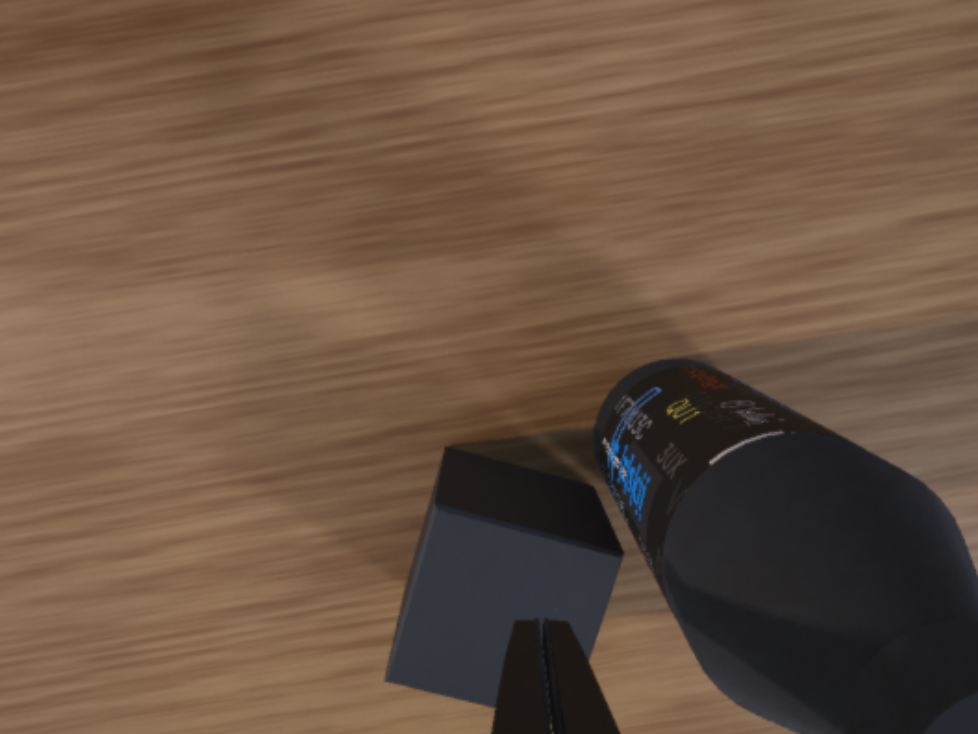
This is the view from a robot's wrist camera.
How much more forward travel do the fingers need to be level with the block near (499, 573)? 56 mm
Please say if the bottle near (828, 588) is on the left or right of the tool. Right
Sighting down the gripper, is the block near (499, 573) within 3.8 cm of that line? Yes
